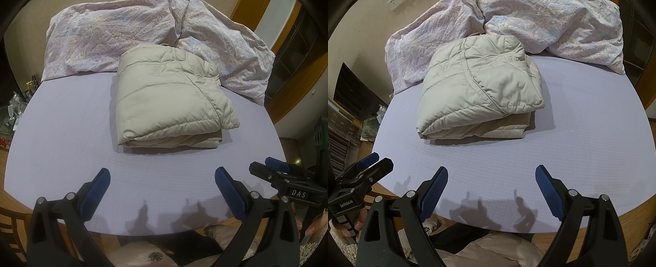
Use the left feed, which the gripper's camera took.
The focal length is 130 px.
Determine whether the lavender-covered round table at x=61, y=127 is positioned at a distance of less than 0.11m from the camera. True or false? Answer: False
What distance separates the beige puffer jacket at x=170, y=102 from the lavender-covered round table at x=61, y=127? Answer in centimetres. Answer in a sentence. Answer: A straight line from the beige puffer jacket at x=170, y=102 to the lavender-covered round table at x=61, y=127 would be 29.1cm long.
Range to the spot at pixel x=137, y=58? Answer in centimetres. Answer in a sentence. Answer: Seen from the camera, the spot at pixel x=137, y=58 lies at a depth of 27.2cm.
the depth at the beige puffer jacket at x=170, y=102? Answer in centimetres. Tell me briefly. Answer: The depth of the beige puffer jacket at x=170, y=102 is 22.7cm.
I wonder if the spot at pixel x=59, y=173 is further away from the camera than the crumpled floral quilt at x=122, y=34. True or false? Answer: False
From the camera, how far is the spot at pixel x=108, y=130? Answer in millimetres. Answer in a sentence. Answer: The camera is separated from the spot at pixel x=108, y=130 by 289mm.
